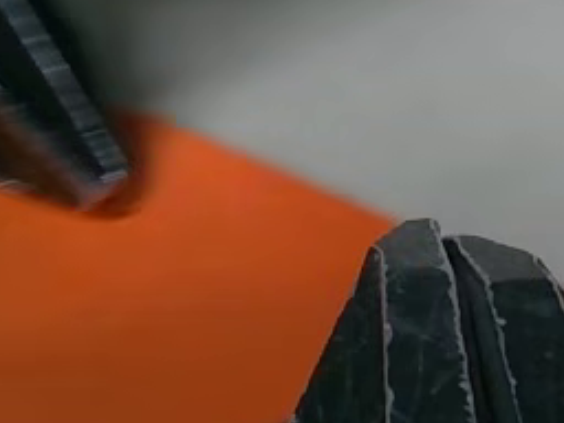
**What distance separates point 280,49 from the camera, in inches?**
approx. 5.1 inches

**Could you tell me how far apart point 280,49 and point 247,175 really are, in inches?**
approx. 0.9 inches

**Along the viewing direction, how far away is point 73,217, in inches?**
approx. 4.5 inches

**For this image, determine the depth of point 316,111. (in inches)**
approx. 4.8 inches

